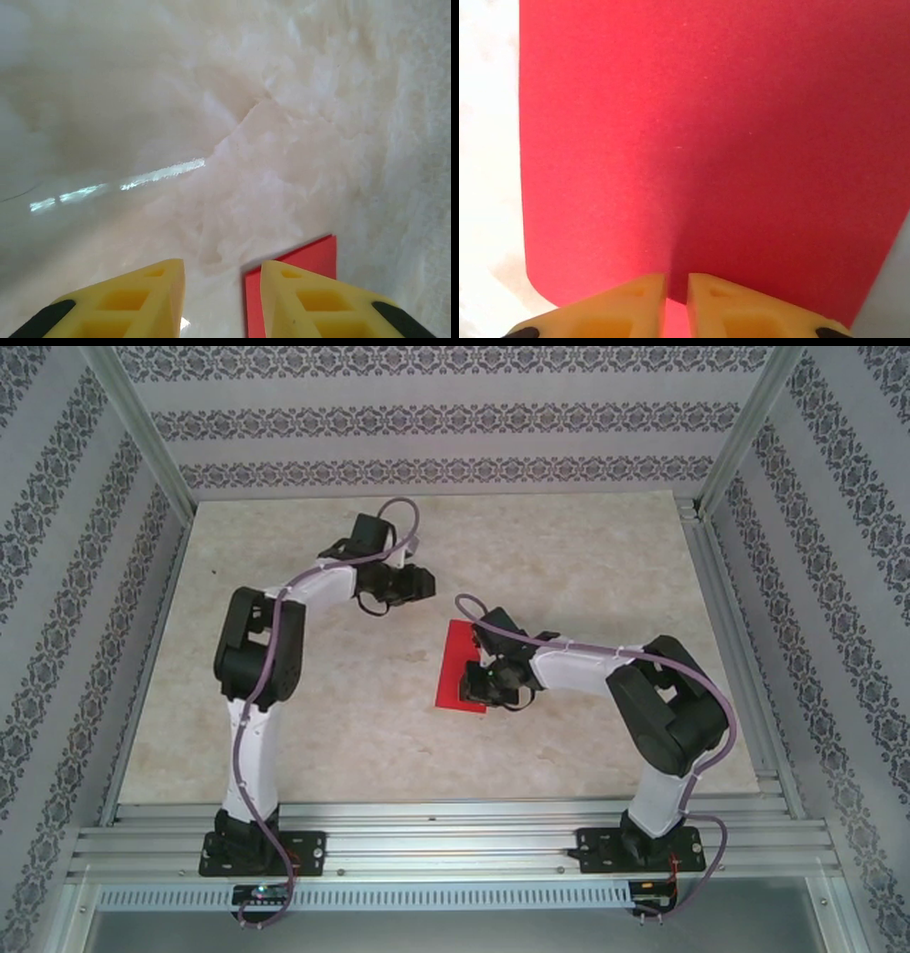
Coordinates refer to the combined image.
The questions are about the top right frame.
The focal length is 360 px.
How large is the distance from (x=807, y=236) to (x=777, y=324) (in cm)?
1.8

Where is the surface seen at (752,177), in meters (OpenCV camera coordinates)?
(0.014, 0.002, 0.076)

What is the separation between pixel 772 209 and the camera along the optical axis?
0.248 feet

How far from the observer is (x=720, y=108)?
0.242 feet

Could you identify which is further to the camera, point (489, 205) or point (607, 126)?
point (489, 205)

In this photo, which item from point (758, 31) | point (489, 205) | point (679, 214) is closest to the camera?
point (758, 31)

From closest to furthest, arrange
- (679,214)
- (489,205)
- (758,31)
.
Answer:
(758,31) < (679,214) < (489,205)

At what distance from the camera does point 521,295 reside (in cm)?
13.1

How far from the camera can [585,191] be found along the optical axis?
98 millimetres

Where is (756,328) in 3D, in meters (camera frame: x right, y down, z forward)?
(0.014, 0.032, 0.073)

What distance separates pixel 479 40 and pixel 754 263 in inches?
3.79

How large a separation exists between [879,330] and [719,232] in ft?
0.125

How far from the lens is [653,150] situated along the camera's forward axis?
8.4 cm

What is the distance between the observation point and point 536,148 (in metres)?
0.102

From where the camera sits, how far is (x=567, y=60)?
8.7cm

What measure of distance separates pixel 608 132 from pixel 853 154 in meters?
0.055

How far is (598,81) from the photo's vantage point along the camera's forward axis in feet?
0.277

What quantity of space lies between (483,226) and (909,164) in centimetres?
13.1

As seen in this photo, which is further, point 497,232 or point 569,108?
point 497,232

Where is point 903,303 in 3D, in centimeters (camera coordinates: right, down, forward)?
(4.3, 2.6, 7.2)

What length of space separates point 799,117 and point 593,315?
0.180ft

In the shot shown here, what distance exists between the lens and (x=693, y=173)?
8.2 centimetres

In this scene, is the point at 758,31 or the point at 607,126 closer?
the point at 758,31
